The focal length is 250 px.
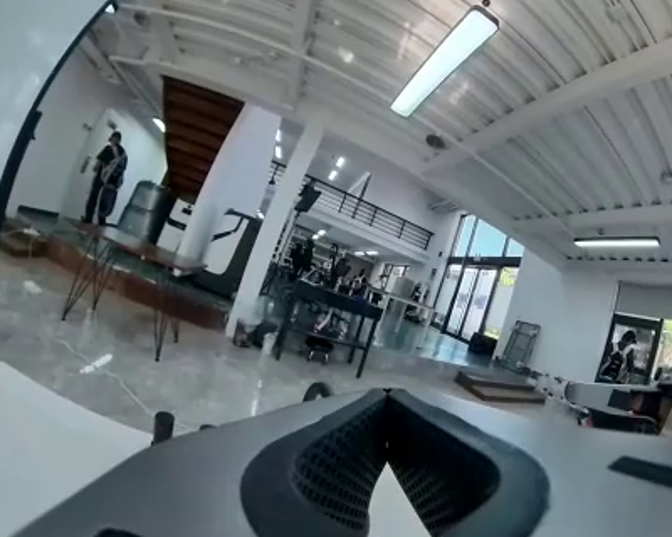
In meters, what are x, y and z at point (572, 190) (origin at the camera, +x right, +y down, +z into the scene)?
(2.779, -0.960, 2.175)

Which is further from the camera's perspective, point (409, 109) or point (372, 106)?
point (372, 106)

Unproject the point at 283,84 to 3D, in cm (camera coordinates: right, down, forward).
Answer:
(-71.6, -221.6, 272.7)

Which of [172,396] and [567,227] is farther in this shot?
[567,227]

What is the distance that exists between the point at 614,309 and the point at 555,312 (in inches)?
46.67

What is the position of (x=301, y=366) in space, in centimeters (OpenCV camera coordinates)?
(-39.0, 105.8, 268.7)

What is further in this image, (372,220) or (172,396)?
(372,220)

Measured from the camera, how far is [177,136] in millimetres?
3707

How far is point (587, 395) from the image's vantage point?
16.8 centimetres

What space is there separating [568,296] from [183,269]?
6034mm

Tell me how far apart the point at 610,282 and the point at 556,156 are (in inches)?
131.92

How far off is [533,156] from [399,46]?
1790 mm

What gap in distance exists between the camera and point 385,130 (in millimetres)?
2925

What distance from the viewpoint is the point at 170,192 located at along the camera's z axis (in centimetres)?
359.6

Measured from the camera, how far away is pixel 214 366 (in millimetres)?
2042

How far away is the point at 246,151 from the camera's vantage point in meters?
3.432

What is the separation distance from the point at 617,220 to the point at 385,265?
16.166ft

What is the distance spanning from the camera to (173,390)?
1.516m

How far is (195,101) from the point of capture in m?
3.195

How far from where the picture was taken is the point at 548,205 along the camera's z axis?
273.5cm

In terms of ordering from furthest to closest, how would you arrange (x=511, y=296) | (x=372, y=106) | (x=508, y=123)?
(x=511, y=296) → (x=372, y=106) → (x=508, y=123)

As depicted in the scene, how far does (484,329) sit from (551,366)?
1.641m

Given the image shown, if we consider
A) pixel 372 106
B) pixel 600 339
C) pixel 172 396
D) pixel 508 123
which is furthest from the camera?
pixel 600 339
